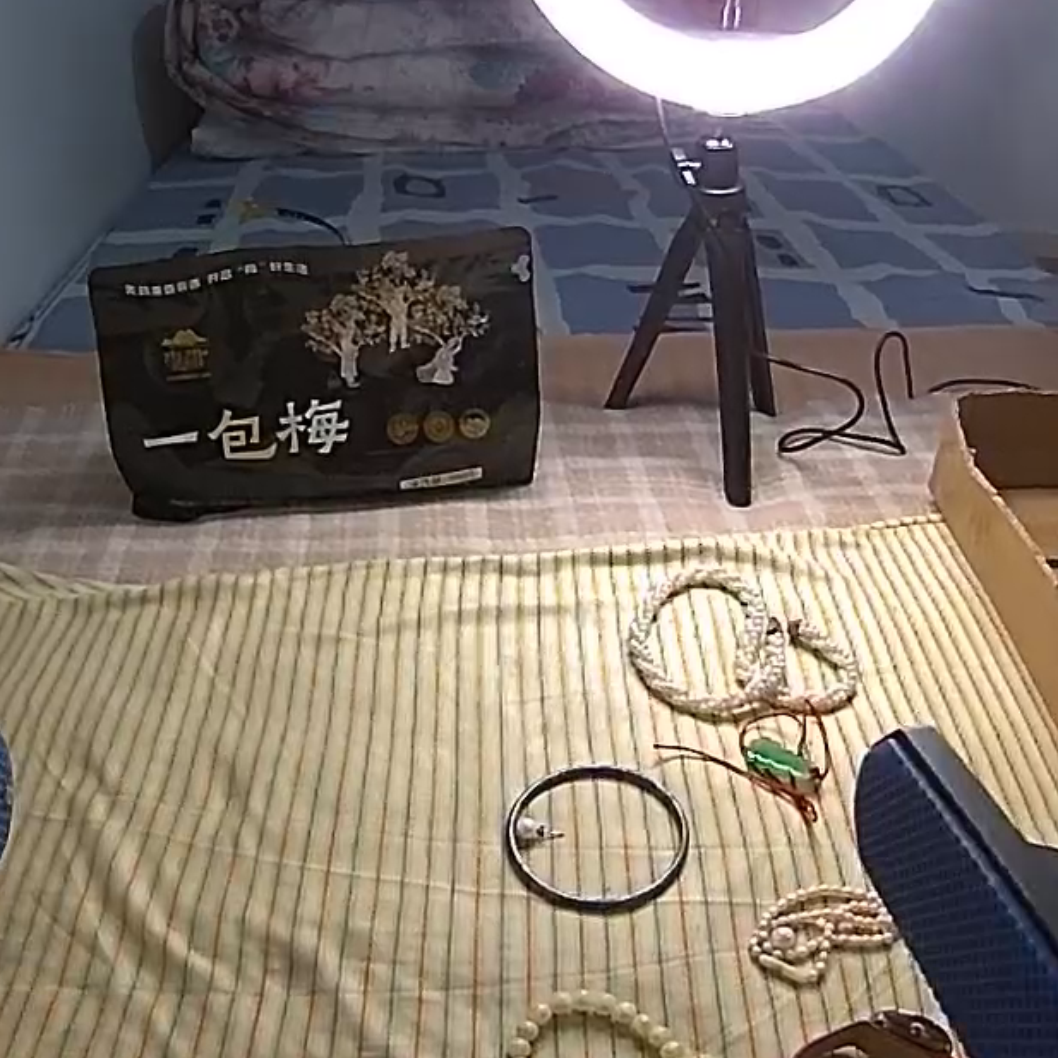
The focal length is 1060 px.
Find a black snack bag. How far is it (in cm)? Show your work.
Position in the image: (261, 374)
Opposite edges: (105, 394), (535, 351)
Span in the image = √((535 - 105)² + (394 - 351)²) = 432 px
Real span ≈ 23.3 cm
Distance from the camera = focal length × real span / span in the image = 1060 × 23.3 / 432 = 57.2 cm
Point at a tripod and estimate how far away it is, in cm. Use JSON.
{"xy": [719, 218], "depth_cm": 56.8}
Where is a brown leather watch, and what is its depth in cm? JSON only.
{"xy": [899, 1039], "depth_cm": 27.2}
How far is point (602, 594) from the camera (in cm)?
50.7
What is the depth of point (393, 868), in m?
0.37
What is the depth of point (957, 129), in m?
1.77
